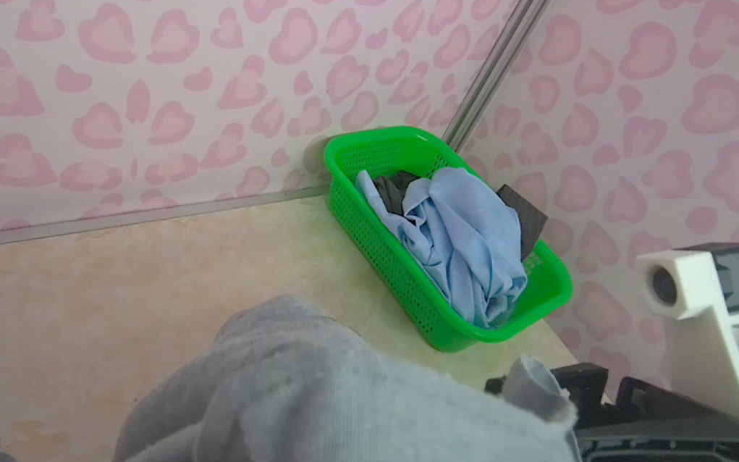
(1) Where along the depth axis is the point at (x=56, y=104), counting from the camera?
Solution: About 19.6 in from the camera.
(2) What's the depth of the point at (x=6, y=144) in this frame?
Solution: About 19.4 in from the camera.
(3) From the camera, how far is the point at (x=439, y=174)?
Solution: It's roughly 29.3 in from the lens.
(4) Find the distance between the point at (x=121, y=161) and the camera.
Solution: Somewhere near 23.4 in.
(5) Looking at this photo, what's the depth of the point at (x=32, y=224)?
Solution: The camera is 22.7 in from the point at (x=32, y=224).
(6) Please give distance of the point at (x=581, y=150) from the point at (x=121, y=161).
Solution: Looks like 27.3 in.
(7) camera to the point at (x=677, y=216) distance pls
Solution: That's 29.1 in.
